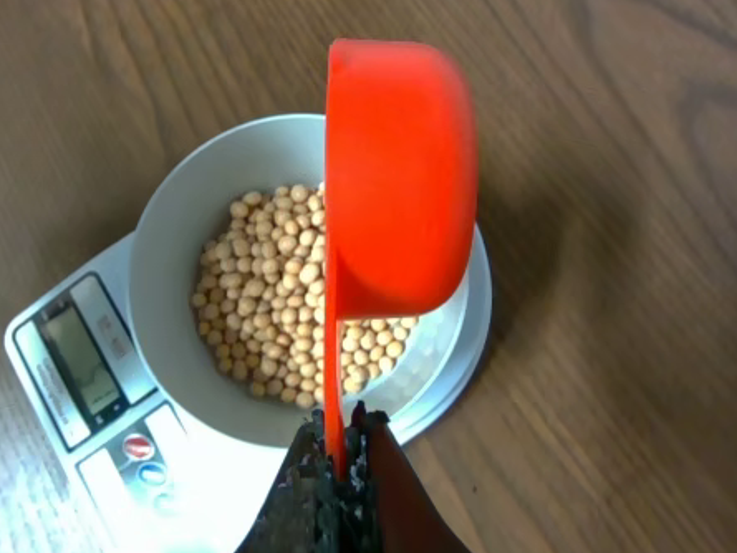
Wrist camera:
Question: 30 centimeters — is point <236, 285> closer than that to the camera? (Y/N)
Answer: Y.

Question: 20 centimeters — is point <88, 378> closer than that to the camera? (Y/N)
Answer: N.

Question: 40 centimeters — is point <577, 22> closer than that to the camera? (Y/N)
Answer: Y.

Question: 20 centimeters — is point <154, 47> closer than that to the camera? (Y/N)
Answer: N.

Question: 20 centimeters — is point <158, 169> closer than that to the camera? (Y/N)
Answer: N.

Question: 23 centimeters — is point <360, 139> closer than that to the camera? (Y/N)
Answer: Y.

